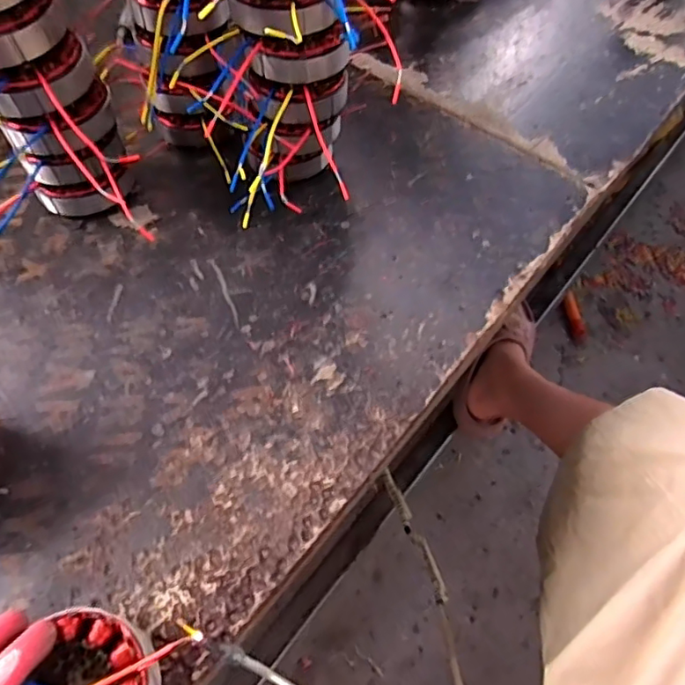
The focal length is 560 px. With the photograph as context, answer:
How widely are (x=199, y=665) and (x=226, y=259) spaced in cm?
30.7

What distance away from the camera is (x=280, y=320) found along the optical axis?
0.47 meters

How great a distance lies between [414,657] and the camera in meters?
0.84

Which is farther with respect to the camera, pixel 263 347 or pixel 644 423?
pixel 644 423

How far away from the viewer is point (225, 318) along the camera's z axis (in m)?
0.47

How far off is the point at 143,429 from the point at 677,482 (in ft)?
1.49

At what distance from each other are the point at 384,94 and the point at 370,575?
697mm

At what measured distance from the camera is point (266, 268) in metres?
0.50

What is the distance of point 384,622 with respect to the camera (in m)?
0.86

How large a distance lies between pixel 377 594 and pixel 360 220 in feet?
2.00

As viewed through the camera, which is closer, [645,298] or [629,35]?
[629,35]

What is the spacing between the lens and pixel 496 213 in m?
0.53

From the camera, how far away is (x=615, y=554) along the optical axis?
21.55 inches

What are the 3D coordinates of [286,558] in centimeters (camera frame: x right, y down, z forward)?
(-3.5, 13.7, 37.5)

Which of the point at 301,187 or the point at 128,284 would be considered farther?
the point at 301,187

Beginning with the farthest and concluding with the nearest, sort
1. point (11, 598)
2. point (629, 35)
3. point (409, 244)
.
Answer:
point (629, 35) → point (409, 244) → point (11, 598)

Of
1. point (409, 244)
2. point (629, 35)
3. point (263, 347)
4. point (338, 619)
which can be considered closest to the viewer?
point (263, 347)

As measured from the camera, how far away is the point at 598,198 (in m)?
0.55

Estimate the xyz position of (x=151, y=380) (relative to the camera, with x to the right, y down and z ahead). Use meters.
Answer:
(-0.146, 0.028, 0.442)

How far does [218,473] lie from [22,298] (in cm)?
23.6

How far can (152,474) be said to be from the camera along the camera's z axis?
1.326 ft

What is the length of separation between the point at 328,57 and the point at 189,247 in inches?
8.21

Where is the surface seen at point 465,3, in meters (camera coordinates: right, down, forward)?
(0.172, -0.478, 0.737)
